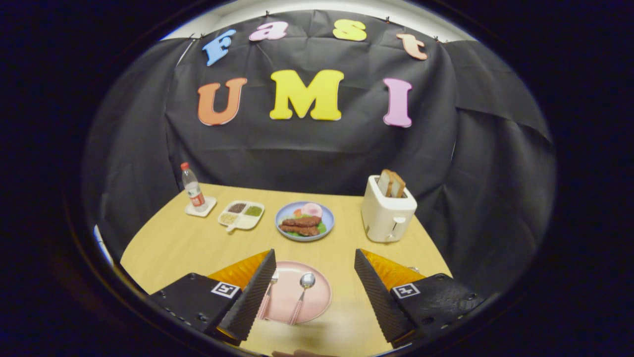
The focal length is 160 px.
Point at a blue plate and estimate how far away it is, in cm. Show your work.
Position in the image: (285, 213)
Endpoints: (275, 221), (334, 221)
Apparent span = 334 - 275 = 59 px
Real span ~ 20.8 cm
Distance = focal length * real span / apparent span = 160 * 20.8 / 59 = 56.4 cm
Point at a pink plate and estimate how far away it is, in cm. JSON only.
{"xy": [287, 289], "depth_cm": 29.1}
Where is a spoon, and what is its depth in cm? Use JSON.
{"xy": [307, 280], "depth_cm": 32.2}
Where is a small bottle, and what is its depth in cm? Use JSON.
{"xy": [190, 181], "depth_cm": 41.9}
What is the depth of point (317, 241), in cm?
47.8
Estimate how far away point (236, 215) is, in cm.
51.8
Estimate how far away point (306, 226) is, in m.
0.494
